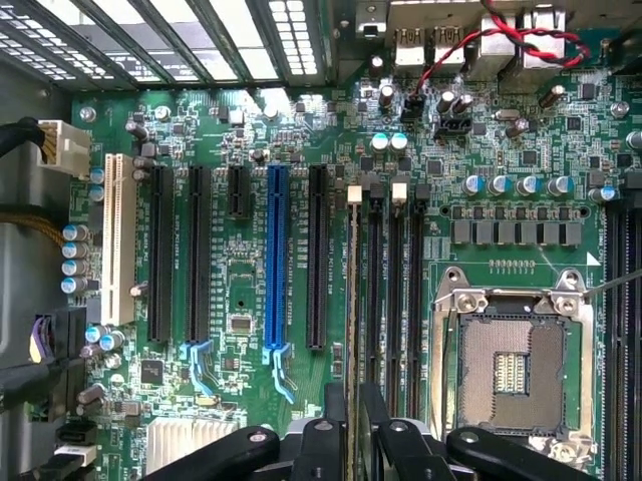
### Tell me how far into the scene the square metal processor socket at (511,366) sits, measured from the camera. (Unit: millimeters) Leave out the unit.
192

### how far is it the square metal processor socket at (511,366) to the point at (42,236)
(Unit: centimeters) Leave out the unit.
24.5

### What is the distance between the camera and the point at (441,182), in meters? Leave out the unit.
0.198

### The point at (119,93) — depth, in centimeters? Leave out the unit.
21.1

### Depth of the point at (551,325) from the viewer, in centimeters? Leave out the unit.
19.1

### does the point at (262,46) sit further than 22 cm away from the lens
No

